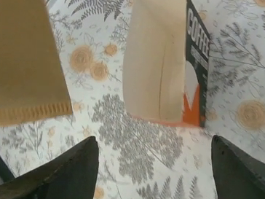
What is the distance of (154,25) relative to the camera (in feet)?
0.939

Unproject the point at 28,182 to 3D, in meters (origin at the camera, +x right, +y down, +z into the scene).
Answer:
(-0.031, 0.025, 0.089)

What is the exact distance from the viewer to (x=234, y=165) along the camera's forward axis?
0.331 ft

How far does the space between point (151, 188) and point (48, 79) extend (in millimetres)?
317

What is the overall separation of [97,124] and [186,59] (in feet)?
0.721

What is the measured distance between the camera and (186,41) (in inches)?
10.75

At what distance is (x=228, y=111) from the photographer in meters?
0.370

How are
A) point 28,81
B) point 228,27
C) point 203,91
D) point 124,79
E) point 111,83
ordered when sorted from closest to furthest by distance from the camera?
point 28,81
point 124,79
point 203,91
point 228,27
point 111,83

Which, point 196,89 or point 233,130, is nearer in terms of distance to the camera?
point 196,89

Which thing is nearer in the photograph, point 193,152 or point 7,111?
point 7,111

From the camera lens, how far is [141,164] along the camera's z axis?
0.409 meters

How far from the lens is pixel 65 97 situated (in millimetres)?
129

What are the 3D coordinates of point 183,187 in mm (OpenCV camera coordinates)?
(70, 119, 379)

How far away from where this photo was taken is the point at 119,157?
0.424 meters

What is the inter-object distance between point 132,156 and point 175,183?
0.074 m

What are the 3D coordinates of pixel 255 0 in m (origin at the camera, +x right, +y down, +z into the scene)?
(0.168, -0.135, 0.377)

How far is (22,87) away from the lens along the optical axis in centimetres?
11.3

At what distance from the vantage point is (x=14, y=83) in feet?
0.360

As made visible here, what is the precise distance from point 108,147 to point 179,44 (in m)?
0.221

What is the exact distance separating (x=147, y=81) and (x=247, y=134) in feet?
0.543

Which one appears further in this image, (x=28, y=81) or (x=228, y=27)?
(x=228, y=27)

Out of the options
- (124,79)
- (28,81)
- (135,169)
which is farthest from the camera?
(135,169)

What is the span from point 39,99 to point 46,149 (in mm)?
382
